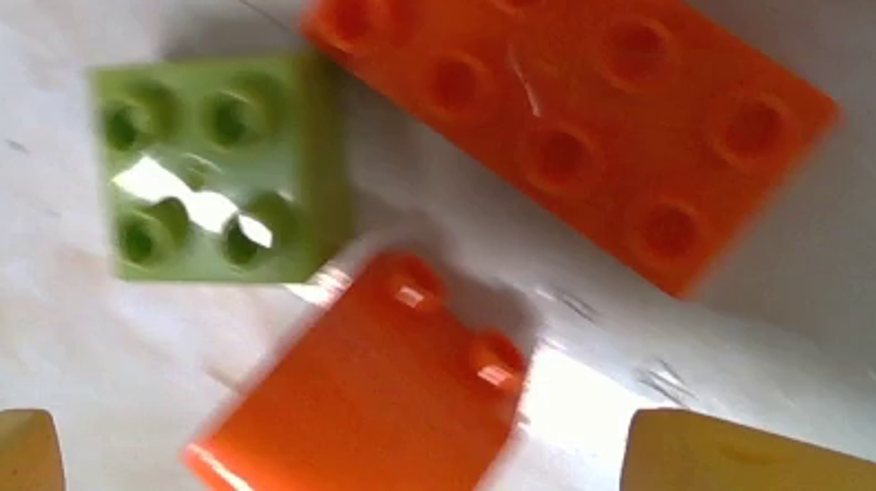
If we cropped this photo down to only its left half, would the long orange lego at (585, 82) still be in it? Format: JSON
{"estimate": "no"}
Panning which way, right or left, would carry the green lego at (226, 149) out of view before it ever reaches the centre? Format: JSON
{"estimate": "right"}
If the arm must approach the green lego at (226, 149) from the side without crossing over the long orange lego at (585, 82) in the image, should it come from the right or left? Format: JSON
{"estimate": "left"}
